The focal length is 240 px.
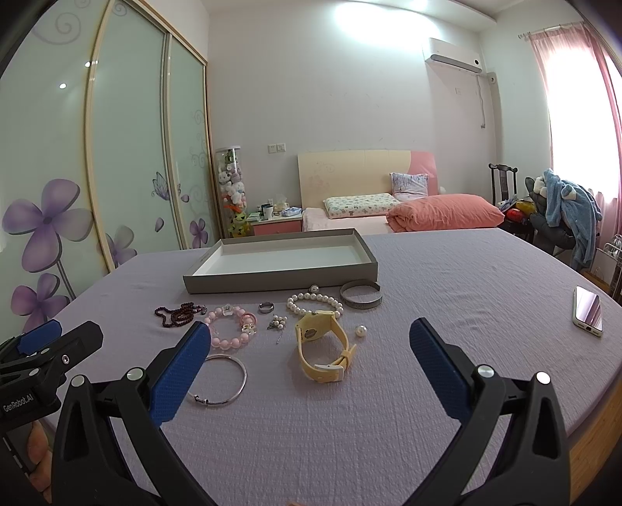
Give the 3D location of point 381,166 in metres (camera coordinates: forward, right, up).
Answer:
(2.249, 0.718, 0.874)

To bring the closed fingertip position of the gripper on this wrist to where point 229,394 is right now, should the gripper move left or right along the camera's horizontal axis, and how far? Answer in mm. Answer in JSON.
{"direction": "left", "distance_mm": 78}

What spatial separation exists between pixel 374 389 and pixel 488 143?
336.9 centimetres

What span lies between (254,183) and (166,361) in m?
2.42

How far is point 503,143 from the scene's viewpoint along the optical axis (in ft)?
6.82

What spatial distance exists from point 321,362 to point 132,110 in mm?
1581

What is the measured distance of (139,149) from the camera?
41.97 inches

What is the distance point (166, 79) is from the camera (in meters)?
1.16

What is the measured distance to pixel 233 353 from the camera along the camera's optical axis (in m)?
0.25

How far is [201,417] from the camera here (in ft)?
0.53

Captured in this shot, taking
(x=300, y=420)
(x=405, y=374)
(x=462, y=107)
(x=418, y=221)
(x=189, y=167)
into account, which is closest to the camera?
(x=300, y=420)

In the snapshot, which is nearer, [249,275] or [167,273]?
[249,275]

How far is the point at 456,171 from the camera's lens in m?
2.33

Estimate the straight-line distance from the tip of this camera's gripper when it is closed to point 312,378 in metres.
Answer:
0.11

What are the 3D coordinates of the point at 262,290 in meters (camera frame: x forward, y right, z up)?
(0.375, -0.077, -0.060)

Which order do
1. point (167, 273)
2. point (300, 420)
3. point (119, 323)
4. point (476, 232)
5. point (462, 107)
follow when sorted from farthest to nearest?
point (462, 107)
point (476, 232)
point (167, 273)
point (119, 323)
point (300, 420)

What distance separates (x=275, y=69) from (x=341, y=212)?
5.470 feet

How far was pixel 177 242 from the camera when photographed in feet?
5.09

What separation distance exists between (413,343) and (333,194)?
231.2cm

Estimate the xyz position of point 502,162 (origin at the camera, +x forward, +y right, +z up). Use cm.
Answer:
(219.5, 247.4, 117.2)

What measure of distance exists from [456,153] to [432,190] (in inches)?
25.19

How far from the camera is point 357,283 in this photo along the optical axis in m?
0.37

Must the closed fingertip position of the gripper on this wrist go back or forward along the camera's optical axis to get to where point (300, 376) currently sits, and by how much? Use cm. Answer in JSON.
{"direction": "forward", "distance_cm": 8.3}

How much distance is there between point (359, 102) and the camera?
2083 mm

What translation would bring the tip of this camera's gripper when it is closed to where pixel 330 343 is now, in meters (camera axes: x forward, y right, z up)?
(0.126, 0.021, -0.065)

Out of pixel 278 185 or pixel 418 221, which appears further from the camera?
pixel 278 185

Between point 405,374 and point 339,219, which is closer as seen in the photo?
point 405,374
